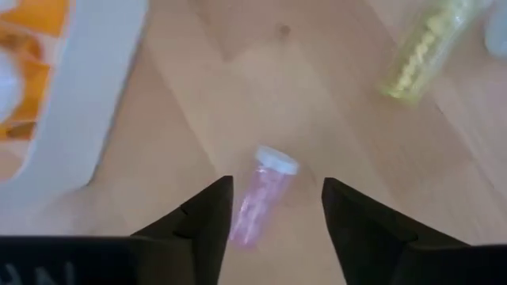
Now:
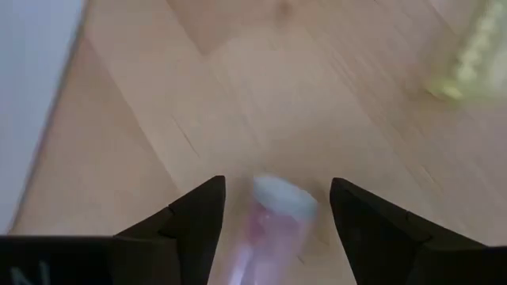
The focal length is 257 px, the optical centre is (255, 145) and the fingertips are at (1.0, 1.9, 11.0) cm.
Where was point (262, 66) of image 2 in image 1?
[268, 72]
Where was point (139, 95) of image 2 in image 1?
[183, 91]
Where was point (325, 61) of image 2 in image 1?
[312, 69]
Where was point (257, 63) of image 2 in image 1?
[264, 70]
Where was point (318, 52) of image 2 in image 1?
[306, 63]
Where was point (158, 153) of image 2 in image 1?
[197, 134]
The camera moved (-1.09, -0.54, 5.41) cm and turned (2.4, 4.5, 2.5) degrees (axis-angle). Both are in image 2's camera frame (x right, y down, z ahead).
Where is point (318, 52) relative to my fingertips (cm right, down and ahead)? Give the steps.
Match in image 1: (306, 63)
Lens distortion: small
With the camera's turn undone = (306, 63) rotated by (-2.4, -4.5, -2.5) degrees = (282, 74)
Parallax in x = 282 - 318 = -36 px
Pixels from centre = 282 - 255 = 27 px
Depth = (focal length · move right - pixels from centre · move ahead) / parallax = (257 · (-1.09) - 27 · 5.41) / (-36) = (-280.13 - 146.07) / (-36) = -426.2 / (-36) = 11.8 cm
Right of the camera = (x - centre x) · depth / focal length = (318 - 255) · 11.8 / 257 = 2.9 cm
Down from the camera = (y - centre y) · depth / focal length = (52 - 145) · 11.8 / 257 = -4.3 cm
From the fingertips = (right, down, depth) - fingertips = (2.9, -4.3, 11.8) - (1.0, 1.9, 11.0) = (1.9, -6.2, 0.8) cm
Between the fingers? no
